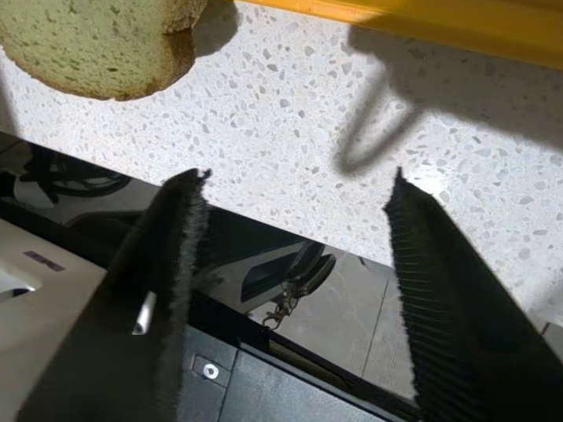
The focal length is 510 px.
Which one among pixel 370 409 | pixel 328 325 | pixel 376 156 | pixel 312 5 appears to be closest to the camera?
pixel 312 5

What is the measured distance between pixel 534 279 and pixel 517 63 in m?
0.083

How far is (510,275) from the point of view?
0.656 feet

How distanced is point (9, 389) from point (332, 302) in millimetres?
1001

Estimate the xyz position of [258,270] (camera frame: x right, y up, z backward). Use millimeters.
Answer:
(-26, -65, -552)

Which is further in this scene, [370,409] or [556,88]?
[370,409]

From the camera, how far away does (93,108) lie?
25.1 cm

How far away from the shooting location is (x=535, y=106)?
166 millimetres

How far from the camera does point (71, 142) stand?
10.78 inches

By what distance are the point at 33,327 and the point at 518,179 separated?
0.914 ft

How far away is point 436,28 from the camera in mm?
148

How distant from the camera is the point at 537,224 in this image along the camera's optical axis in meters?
0.185

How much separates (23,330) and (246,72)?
0.708 ft

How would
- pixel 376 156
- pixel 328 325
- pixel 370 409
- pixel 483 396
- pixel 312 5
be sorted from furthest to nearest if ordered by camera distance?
1. pixel 328 325
2. pixel 370 409
3. pixel 376 156
4. pixel 312 5
5. pixel 483 396

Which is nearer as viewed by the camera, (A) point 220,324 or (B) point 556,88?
(B) point 556,88

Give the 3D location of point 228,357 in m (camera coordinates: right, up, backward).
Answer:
(-0.038, -0.102, -0.352)

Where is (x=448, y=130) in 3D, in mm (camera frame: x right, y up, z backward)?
(58, 28, -181)

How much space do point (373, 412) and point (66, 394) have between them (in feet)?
0.934

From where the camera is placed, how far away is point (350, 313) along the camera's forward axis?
1.226 metres

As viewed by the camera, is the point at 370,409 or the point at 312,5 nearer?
the point at 312,5

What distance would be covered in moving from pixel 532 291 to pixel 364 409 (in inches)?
6.40

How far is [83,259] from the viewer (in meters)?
0.417

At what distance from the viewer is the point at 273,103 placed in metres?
0.206
